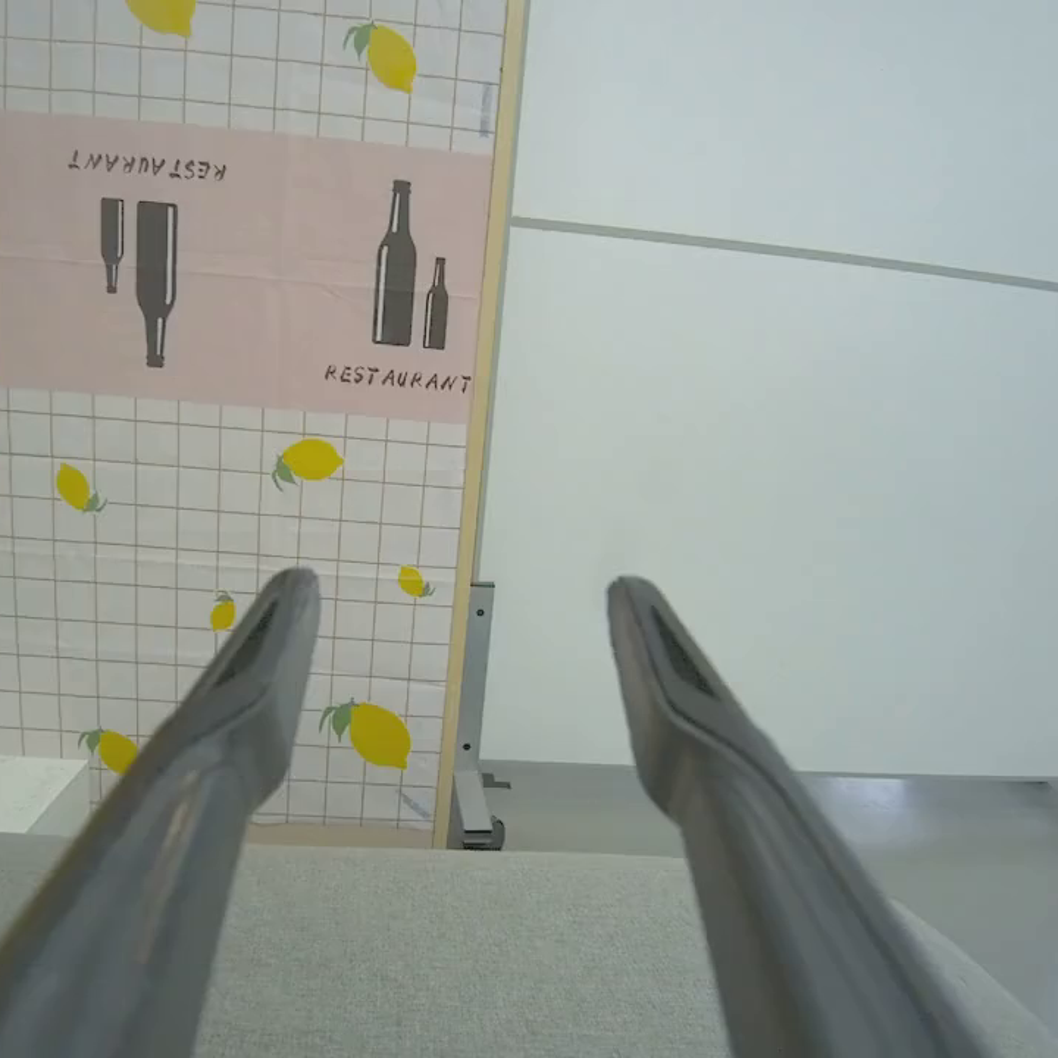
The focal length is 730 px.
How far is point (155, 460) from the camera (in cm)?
85.3
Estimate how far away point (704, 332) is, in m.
1.03
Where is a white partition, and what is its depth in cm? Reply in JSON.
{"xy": [861, 485], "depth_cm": 107.8}
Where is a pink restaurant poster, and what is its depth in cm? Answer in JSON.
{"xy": [232, 278], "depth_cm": 81.8}
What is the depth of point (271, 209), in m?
0.81
